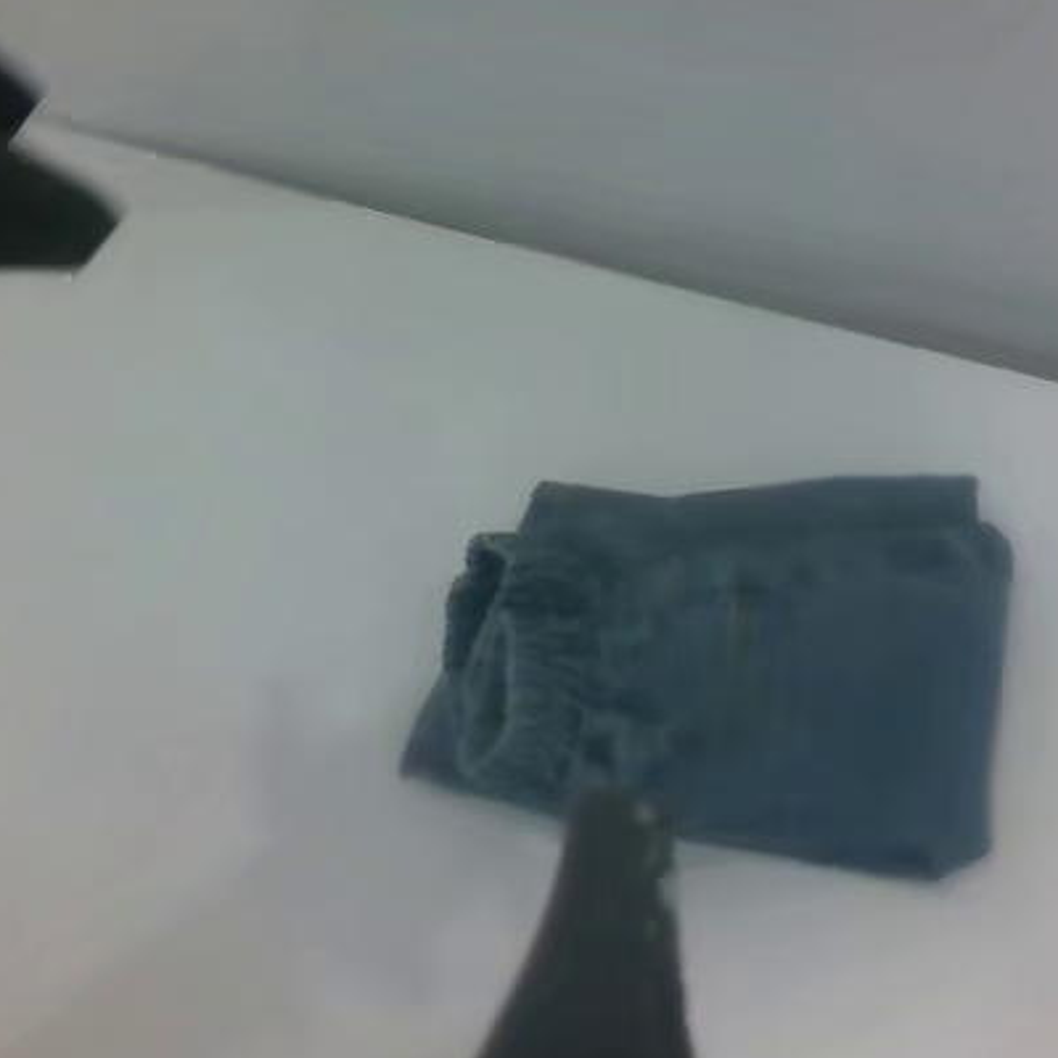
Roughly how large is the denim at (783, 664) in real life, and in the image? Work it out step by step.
Actual size ≈ 25.4 cm
Endpoints: (444, 638), (998, 682)
Size in pixels = √((998 − 444)² + (682 − 638)²) = 556 px
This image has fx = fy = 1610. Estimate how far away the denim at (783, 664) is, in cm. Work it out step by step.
Depth = focal length × actual size / size in pixels = 1610 × 25.4 / 556 = 73.6 cm
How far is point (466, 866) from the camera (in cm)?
73.8
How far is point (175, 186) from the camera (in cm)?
108.4
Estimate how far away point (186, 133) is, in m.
1.109
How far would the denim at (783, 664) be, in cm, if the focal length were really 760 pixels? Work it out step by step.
Depth = focal length × actual size / size in pixels = 760 × 25.4 / 556 = 34.7 cm
